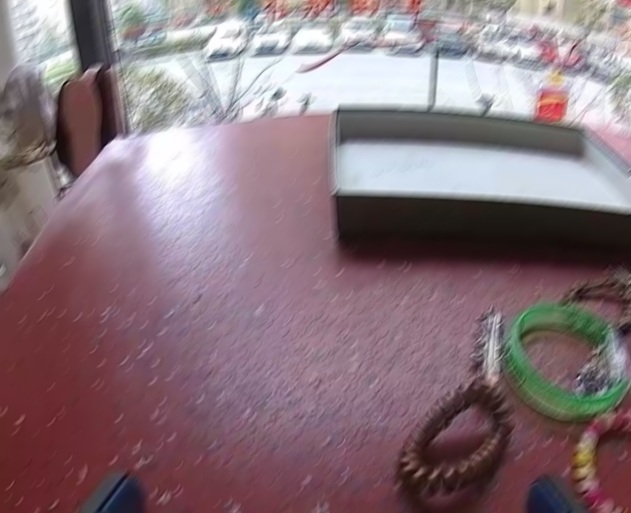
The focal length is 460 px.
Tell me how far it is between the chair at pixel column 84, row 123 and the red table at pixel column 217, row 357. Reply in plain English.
Around 883 mm.

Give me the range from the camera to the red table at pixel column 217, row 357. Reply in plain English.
It's about 241 mm away.

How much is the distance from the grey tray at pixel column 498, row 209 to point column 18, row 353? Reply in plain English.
Roughly 343 mm.

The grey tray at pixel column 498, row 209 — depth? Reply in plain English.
The camera is 307 mm from the grey tray at pixel column 498, row 209.

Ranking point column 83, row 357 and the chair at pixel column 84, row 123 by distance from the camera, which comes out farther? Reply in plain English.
The more distant is the chair at pixel column 84, row 123.

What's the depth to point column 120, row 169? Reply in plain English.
475 mm from the camera.

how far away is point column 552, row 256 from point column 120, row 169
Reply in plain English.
437 mm

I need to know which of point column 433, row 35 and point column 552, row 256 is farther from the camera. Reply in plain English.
Farther: point column 433, row 35

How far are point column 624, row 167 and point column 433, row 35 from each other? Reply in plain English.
Around 911 mm, point to point.

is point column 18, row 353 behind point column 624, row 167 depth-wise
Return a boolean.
false

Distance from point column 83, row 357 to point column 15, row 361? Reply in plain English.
Best guess: 56 mm.

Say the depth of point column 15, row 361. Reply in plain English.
245 mm.

